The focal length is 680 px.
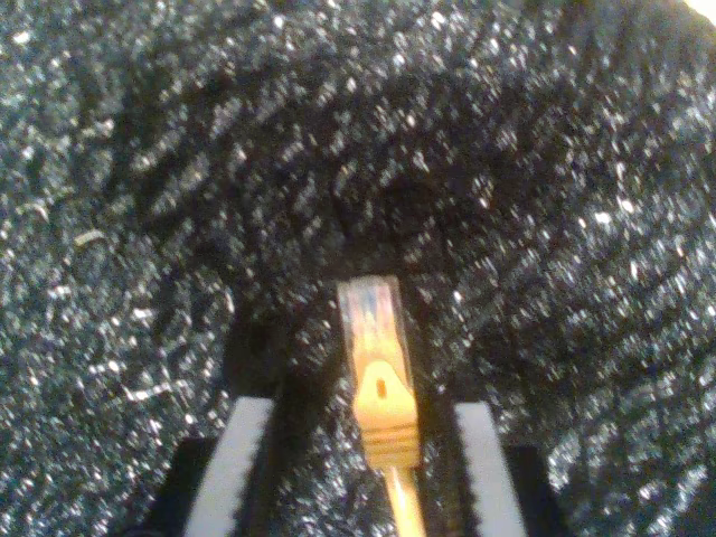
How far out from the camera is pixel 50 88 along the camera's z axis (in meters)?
0.12

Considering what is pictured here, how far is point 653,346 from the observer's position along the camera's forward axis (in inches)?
5.86

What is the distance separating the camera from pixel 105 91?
12.4cm

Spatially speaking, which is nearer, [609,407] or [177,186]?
[177,186]

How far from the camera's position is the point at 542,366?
0.490 feet

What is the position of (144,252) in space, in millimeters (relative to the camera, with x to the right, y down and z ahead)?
(-44, -3, 135)

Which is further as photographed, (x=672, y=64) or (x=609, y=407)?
(x=609, y=407)

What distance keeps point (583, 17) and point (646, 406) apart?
0.280ft

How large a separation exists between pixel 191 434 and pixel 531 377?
0.08m

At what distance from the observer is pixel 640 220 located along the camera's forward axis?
13.9cm

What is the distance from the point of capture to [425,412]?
0.498 feet

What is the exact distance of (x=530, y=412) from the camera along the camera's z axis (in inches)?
6.03

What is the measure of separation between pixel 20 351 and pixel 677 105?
5.49 inches

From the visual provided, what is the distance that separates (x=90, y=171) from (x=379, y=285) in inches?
2.33

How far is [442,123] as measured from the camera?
130 mm

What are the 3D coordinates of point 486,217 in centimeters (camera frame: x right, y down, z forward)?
(2.4, -1.0, 13.7)
